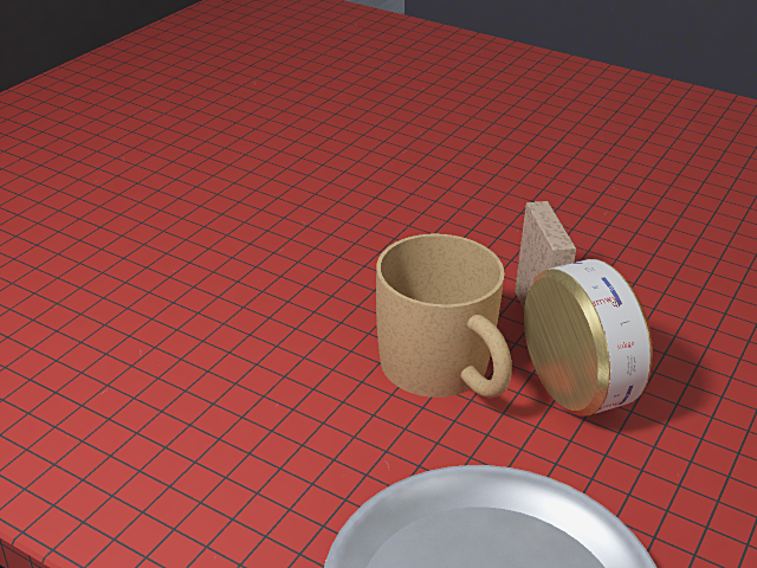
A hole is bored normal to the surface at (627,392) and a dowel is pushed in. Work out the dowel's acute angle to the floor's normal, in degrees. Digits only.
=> 78
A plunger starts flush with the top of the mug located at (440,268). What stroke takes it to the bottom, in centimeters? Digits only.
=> 6.2
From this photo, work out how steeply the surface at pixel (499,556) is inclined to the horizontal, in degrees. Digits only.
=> 0
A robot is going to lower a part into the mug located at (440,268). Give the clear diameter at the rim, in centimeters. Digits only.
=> 6.9
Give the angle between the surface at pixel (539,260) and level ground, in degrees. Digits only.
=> 90
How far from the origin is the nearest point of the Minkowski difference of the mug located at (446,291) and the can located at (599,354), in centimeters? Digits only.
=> 1.5
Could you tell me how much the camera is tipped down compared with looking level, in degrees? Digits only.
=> 36
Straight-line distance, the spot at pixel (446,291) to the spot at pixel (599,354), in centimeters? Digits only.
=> 12.6
